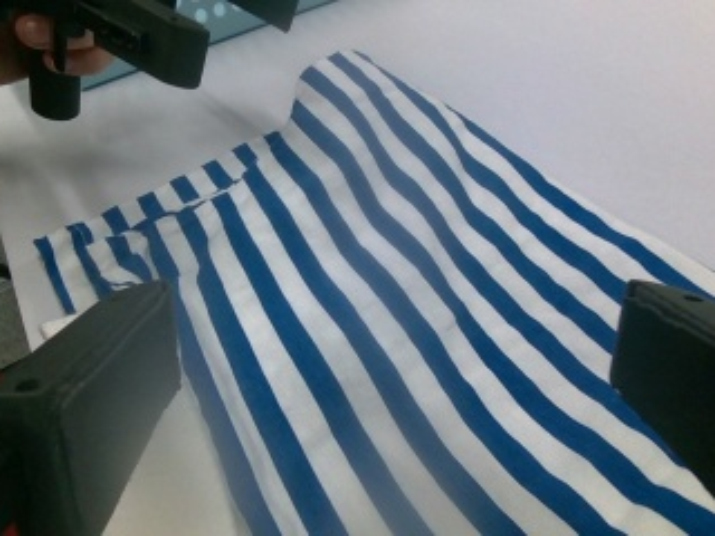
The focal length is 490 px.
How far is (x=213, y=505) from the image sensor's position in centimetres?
14.7

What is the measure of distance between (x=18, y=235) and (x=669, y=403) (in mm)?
286

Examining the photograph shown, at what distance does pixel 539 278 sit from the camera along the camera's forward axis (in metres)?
0.188

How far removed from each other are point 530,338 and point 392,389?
0.052 meters

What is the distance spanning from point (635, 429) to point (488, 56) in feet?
0.824

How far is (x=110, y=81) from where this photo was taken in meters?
0.355

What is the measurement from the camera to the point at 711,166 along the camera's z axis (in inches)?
8.71

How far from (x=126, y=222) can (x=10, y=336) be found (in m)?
1.122

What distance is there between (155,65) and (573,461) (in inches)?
8.03

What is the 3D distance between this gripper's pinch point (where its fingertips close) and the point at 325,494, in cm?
7.2

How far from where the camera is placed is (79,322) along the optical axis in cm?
7.8

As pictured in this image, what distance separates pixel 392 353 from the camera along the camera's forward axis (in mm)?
175

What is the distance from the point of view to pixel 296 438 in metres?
0.158

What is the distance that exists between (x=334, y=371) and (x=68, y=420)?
4.65 inches

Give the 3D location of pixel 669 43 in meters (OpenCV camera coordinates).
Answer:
(0.194, -0.140, 0.302)

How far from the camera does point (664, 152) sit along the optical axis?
231 millimetres

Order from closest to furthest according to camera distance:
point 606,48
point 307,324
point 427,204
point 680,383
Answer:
point 680,383 → point 307,324 → point 427,204 → point 606,48

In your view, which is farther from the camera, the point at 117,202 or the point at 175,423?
the point at 117,202

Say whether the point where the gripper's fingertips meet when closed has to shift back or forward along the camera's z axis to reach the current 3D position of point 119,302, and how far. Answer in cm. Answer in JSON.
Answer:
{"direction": "back", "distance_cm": 2.7}

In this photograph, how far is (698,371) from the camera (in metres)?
0.072

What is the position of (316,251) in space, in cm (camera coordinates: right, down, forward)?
(-1.8, -0.7, 21.2)

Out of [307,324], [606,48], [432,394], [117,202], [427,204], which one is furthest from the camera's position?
[606,48]

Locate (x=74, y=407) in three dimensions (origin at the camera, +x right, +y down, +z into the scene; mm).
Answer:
(-36, 18, 61)

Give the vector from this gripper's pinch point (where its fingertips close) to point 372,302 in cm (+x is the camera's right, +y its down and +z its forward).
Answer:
(-0.1, 0.7, 7.8)

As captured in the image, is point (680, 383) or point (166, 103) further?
point (166, 103)

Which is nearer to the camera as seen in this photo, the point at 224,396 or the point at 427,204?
the point at 224,396

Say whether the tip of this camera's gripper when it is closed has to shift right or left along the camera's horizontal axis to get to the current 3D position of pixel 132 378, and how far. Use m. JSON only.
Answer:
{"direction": "left", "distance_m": 0.043}
